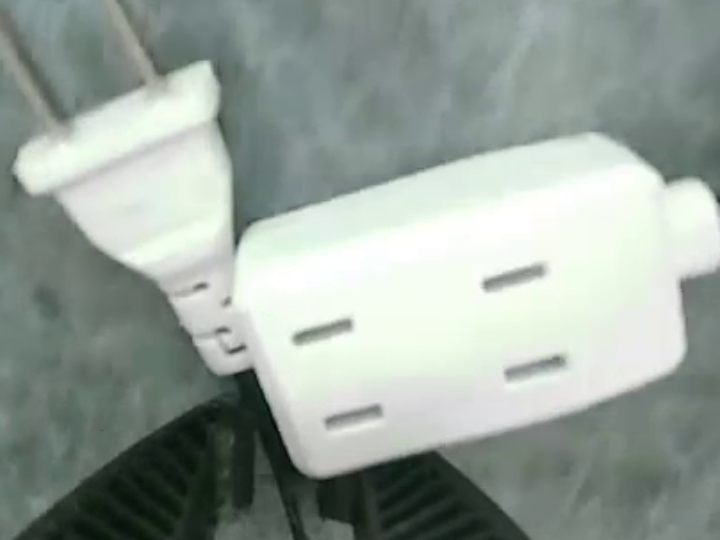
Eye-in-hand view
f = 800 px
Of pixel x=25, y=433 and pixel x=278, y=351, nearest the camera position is pixel x=278, y=351.
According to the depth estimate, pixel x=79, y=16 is nine centimetres from the camera.
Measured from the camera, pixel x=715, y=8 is nine centimetres away.
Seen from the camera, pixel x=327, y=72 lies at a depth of ten centimetres.
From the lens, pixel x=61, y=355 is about eleven centimetres away.
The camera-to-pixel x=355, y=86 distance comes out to ten centimetres.
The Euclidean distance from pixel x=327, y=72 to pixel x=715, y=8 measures four centimetres.
